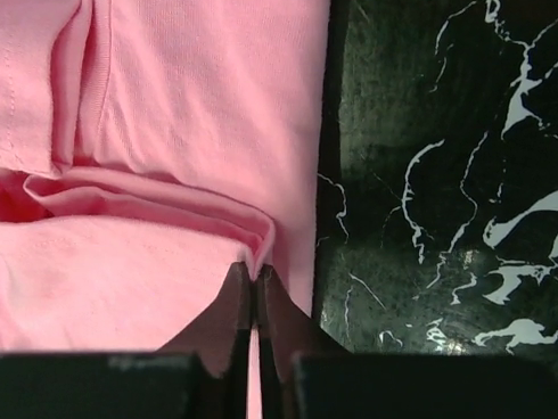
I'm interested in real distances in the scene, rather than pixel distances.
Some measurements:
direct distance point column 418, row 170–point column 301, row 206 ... 1.5 inches
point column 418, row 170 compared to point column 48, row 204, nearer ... Point column 418, row 170
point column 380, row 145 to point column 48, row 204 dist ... 5.0 inches
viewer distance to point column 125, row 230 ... 6.4 inches
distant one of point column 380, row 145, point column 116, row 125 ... Point column 116, row 125
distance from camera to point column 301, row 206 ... 5.7 inches
